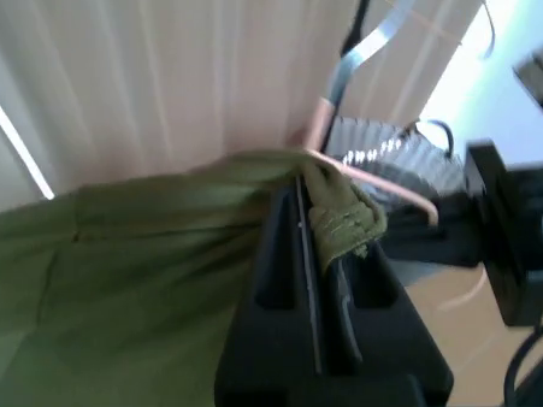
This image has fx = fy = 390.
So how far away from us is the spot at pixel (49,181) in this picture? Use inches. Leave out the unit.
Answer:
34.3
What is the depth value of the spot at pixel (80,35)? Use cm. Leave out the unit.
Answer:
67.9
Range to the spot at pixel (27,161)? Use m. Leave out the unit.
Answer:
0.807
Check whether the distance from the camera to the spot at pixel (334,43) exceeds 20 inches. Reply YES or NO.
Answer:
YES.
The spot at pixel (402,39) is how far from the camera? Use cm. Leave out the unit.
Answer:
118.3
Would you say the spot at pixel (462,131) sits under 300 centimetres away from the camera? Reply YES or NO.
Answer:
YES.
